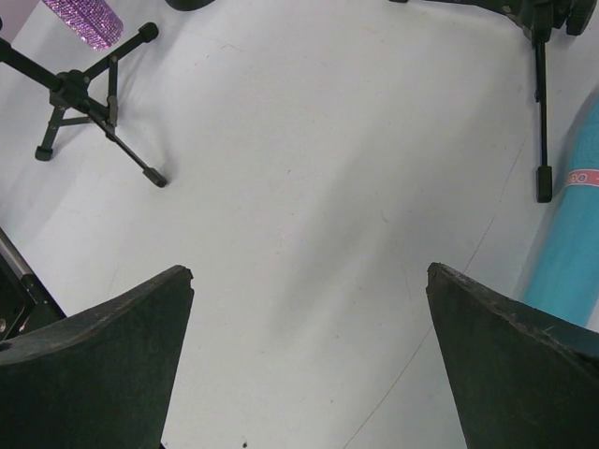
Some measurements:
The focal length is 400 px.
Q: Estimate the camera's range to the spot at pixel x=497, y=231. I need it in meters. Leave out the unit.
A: 0.255
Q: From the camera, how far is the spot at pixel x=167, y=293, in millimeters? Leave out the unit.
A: 123
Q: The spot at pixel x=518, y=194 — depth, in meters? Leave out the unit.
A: 0.255
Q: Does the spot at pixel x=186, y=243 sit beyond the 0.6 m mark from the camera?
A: no
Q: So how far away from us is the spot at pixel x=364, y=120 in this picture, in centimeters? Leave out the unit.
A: 31.5
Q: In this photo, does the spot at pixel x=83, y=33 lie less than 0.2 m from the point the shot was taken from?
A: no
